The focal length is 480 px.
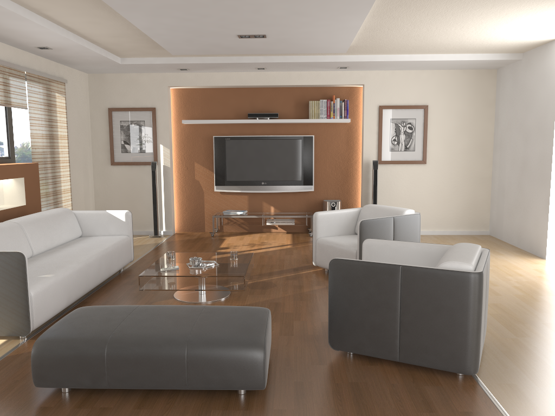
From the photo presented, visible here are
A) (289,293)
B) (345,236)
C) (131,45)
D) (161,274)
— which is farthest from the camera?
(131,45)

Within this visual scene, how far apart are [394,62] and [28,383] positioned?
223 inches

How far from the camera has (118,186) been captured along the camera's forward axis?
24.9ft

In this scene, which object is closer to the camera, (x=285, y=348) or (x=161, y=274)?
(x=285, y=348)

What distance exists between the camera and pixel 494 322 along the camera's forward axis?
3745 mm

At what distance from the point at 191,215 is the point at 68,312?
3910 mm

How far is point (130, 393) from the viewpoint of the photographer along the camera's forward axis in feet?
8.83

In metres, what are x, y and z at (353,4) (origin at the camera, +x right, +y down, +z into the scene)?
(0.62, -1.65, 3.89)

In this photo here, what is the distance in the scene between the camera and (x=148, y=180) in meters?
7.56

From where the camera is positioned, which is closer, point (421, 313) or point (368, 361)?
point (421, 313)

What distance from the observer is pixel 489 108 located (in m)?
7.25

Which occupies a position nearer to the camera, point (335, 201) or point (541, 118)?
point (541, 118)

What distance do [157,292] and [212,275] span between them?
32.9 inches

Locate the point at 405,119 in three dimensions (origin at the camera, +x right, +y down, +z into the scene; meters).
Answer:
(1.94, -1.35, 7.31)

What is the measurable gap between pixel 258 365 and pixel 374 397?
0.67 metres

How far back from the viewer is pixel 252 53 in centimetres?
590

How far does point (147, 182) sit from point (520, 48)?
5561mm

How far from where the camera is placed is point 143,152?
24.6 ft

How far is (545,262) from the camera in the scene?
5.68 m

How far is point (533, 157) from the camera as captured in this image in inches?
241

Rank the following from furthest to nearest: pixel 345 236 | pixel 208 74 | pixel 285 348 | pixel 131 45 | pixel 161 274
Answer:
pixel 208 74, pixel 131 45, pixel 345 236, pixel 161 274, pixel 285 348

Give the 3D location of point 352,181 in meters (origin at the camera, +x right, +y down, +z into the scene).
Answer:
(1.19, -0.43, 7.71)

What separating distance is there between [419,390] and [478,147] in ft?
18.1
